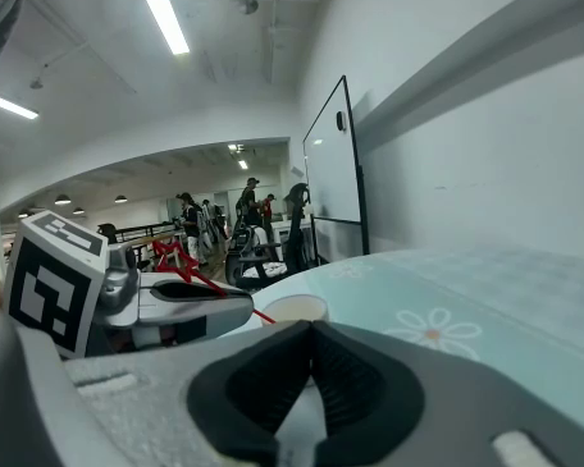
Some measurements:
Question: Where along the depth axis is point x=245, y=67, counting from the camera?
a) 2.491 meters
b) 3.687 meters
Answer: a) 2.491 meters

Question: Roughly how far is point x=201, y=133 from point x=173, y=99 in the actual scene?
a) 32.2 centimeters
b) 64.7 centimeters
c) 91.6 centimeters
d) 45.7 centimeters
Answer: c) 91.6 centimeters

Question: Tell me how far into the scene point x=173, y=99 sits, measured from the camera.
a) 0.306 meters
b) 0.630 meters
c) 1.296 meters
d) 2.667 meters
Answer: d) 2.667 meters

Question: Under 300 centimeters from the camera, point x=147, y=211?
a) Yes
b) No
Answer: b) No

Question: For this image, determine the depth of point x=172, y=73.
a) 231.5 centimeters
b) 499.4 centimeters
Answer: a) 231.5 centimeters

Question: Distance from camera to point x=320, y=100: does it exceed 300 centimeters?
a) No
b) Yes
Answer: a) No

